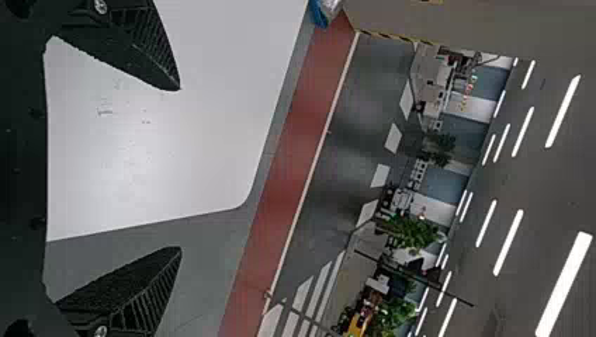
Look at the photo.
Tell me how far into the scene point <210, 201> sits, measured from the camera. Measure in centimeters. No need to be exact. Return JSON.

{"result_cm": 51}

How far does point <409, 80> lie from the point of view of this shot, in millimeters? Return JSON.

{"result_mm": 6385}

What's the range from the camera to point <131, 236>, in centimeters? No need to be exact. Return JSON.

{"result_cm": 140}

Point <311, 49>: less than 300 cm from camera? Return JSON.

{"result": true}

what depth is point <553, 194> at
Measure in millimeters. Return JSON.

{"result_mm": 4367}

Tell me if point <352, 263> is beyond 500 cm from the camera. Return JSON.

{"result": true}

